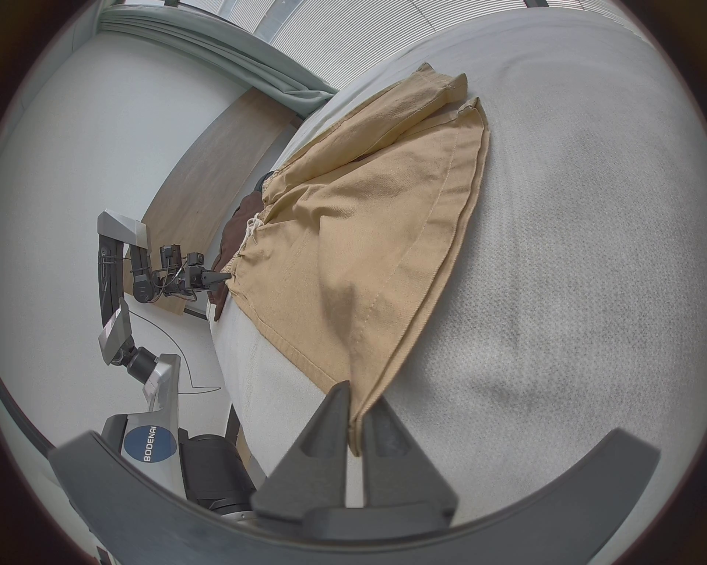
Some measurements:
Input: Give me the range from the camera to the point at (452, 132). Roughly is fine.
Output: 11 cm
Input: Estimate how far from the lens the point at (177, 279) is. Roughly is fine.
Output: 35 cm
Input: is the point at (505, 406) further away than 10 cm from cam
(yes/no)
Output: No
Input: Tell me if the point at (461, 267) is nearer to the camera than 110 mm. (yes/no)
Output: Yes
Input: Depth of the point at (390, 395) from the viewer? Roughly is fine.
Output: 9 cm
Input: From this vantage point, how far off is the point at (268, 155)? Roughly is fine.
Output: 100 cm
